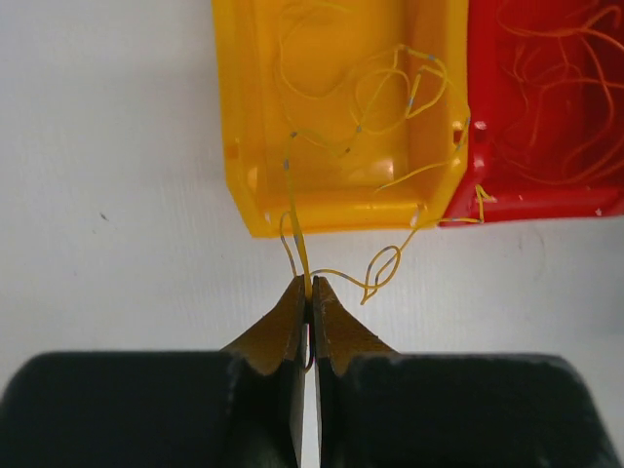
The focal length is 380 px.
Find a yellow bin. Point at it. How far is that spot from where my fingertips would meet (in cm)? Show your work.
Where the fingertips would meet: pixel (310, 284), depth ≈ 14.9 cm
Yellow bin: pixel (319, 77), depth ≈ 25.2 cm
Ahead = object depth − fingertip depth = 25.2 − 14.9 = 10.3 cm
Right of the fingertips ≈ 0.5 cm
Down from the fingertips ≈ -12.5 cm
Total distance = √(ahead² + right² + down²) = √(10.3² + 0.5² + (-12.5)²) = 16.2 cm
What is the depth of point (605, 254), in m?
0.286
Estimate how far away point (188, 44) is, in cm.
25.0
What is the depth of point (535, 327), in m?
0.297
